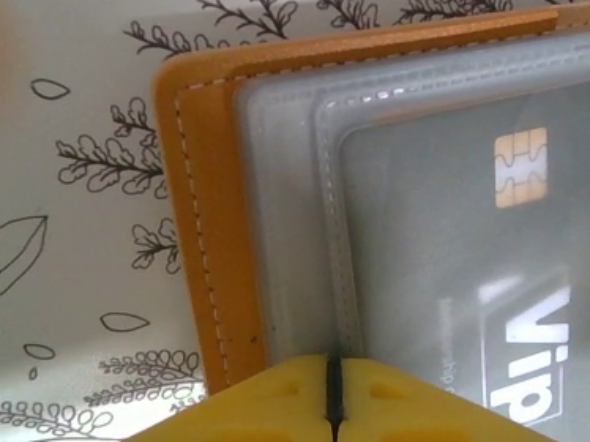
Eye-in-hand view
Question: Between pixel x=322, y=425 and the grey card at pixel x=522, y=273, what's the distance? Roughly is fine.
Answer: Close to 42mm.

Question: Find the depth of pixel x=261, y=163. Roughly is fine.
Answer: That's 82mm.

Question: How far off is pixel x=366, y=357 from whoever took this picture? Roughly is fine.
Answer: It's about 95mm away.

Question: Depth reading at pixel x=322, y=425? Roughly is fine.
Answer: I'd say 72mm.

